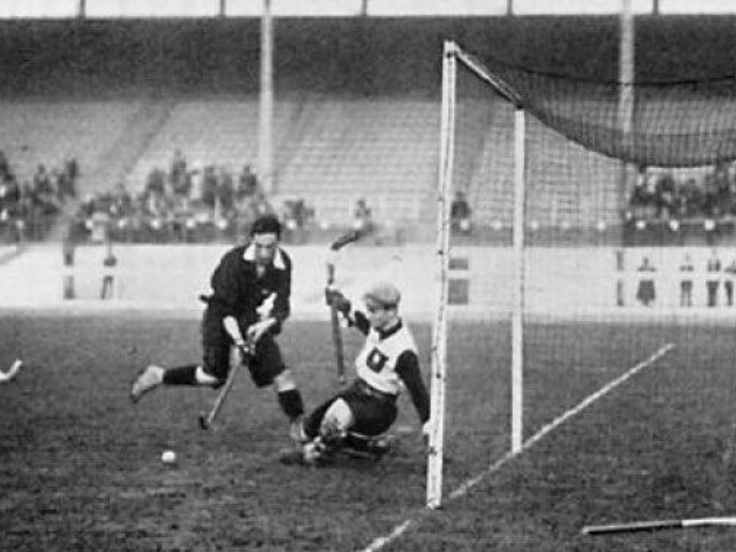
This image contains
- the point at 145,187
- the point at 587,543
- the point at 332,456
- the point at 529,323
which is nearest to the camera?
the point at 587,543

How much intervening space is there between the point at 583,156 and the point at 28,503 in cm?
1866

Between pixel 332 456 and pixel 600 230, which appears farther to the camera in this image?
pixel 600 230

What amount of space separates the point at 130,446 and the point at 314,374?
716 cm

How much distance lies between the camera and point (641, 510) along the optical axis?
971 cm

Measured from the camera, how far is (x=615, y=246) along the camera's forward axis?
1371 inches

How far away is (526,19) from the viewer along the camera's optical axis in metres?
43.3

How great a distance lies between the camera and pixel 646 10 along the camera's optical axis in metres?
42.6

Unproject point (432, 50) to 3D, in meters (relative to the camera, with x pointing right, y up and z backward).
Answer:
(1.70, 5.91, -44.13)

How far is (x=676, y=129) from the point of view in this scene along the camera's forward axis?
21.7m

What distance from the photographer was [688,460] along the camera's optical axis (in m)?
12.0

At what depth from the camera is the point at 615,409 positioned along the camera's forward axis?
1575 cm

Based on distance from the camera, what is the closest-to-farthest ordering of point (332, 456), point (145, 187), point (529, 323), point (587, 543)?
point (587, 543) < point (332, 456) < point (529, 323) < point (145, 187)

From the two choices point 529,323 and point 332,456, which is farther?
point 529,323

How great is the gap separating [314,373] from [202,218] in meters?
18.7

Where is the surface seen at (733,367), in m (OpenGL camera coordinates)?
(4.77, -1.19, -21.96)

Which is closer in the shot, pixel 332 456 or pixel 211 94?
pixel 332 456

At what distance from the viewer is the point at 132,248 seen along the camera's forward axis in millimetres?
37714

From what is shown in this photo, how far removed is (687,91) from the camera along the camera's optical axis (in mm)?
30773

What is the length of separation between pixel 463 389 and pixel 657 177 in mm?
17668

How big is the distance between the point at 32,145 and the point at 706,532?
119 feet

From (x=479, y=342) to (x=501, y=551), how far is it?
18349mm

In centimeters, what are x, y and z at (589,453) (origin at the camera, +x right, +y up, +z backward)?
(162, -130, -1231)
